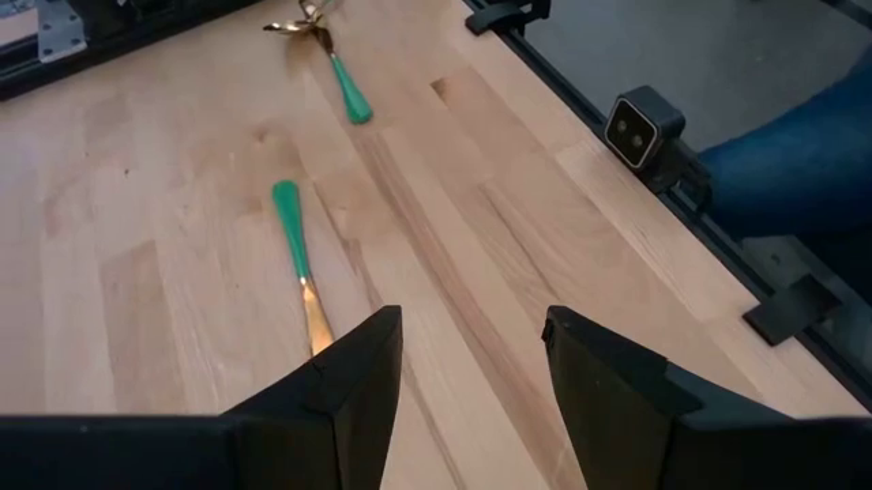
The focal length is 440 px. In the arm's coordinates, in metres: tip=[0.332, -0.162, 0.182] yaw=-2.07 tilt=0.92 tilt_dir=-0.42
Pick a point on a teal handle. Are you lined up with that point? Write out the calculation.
Teal handle: at (286, 192)
Spot straight below the gripper: (490, 445)
Offset right in the picture ≈ -0.160 m
Offset up in the picture ≈ 0.200 m
Picture right, in the arm's axes = (cos(yaw), sin(yaw)) = (cos(-2.07), sin(-2.07)) = (-0.479, -0.878)
Picture up, in the arm's axes = (-sin(yaw), cos(yaw)) = (0.878, -0.479)
Move = offset right * picture right + offset up * picture up = -0.160 * (-0.479, -0.878) + 0.200 * (0.878, -0.479) = (0.252, 0.045) m
Goal = tip + move = (0.332, -0.162) + (0.252, 0.045) = (0.584, -0.117) m
Length of the move = sqrt(0.252^2 + 0.045^2) = 0.256 m
Lined up (within 0.02 m)? 0.256 >= 0.02, so no
